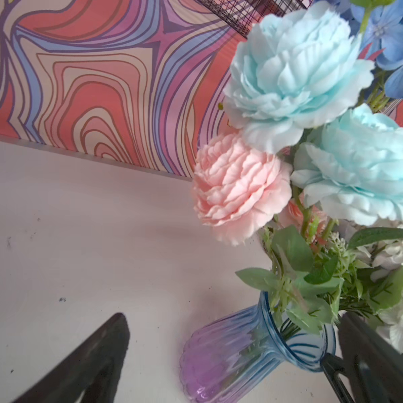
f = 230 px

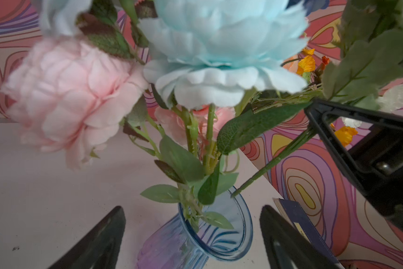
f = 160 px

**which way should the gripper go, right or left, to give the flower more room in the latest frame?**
Right.

